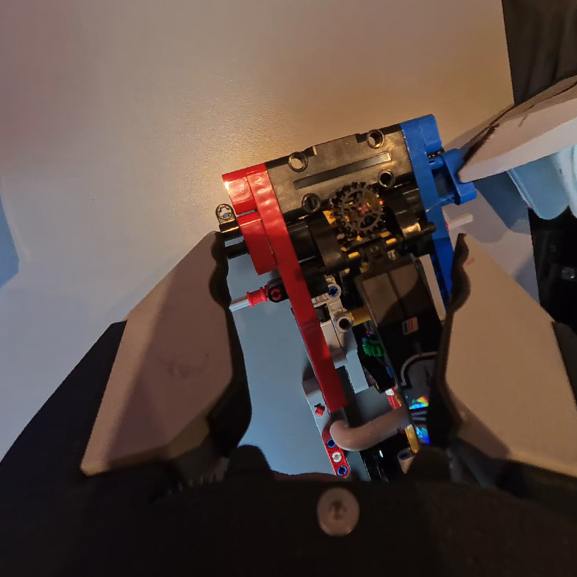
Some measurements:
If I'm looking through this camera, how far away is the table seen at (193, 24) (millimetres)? About 165 millimetres.
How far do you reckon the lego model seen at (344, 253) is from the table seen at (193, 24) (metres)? About 0.131 metres.
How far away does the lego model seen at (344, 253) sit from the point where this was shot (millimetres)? About 131 millimetres.
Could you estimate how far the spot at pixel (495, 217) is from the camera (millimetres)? About 189 millimetres.
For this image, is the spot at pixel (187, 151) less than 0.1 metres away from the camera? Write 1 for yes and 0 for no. 0
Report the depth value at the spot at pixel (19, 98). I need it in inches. About 6.5 inches.
